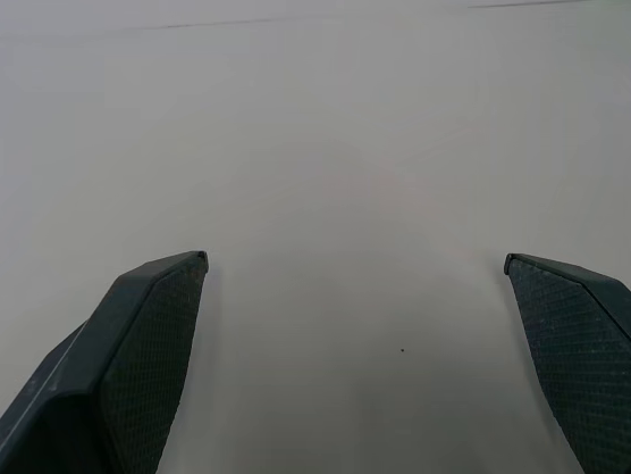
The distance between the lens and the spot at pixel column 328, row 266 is 0.117 m.
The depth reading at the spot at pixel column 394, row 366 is 0.098 m.
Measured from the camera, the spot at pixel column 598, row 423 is 0.066 m away.
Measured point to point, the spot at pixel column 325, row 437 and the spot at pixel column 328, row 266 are 0.043 m apart.
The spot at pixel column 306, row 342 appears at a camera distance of 0.103 m.
